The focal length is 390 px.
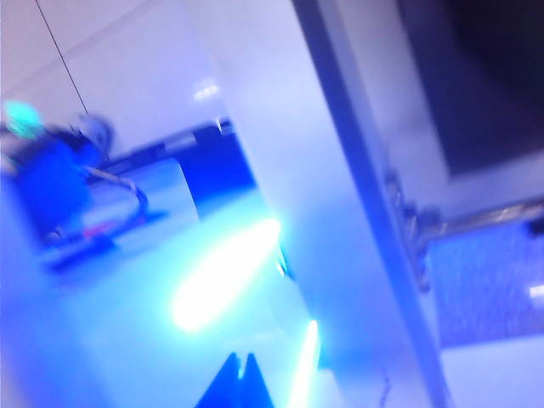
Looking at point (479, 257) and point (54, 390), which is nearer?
point (54, 390)

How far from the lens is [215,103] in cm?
81.5

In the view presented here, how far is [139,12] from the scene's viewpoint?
0.80m

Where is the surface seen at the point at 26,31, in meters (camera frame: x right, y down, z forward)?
(-0.588, -0.404, 0.907)

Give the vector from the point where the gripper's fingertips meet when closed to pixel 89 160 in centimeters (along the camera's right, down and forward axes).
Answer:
(-10.0, -6.2, 13.0)

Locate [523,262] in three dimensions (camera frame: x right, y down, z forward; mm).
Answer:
(479, 115, 755)

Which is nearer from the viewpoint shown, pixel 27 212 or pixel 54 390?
pixel 54 390

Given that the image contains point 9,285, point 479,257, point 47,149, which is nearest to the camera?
point 9,285

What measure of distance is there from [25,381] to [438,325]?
2.907 feet

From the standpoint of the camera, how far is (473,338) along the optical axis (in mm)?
833

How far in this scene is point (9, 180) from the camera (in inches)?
6.65

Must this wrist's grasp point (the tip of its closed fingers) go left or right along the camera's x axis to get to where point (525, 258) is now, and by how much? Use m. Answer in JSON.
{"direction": "right", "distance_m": 0.490}

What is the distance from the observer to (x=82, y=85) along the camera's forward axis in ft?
2.98

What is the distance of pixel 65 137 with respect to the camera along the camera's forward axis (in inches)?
8.75

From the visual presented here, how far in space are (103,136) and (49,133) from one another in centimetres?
80.2

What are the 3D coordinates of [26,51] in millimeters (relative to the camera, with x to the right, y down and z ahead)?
(-598, -362, 925)

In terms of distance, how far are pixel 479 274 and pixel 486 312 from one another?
8.8 centimetres

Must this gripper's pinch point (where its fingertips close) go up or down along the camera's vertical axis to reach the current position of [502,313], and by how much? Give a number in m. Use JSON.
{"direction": "down", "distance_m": 0.189}

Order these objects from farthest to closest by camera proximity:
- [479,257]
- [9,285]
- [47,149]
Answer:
[479,257] > [47,149] > [9,285]

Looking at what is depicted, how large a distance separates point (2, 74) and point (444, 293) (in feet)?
3.86

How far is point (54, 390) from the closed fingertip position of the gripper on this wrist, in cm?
5.1

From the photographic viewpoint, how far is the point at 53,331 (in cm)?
10.5

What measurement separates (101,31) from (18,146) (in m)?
0.79

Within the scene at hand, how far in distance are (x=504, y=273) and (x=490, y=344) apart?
17.0 centimetres

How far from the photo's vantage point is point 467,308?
81.8 cm

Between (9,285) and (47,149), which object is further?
(47,149)

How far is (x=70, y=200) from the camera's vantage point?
0.684ft
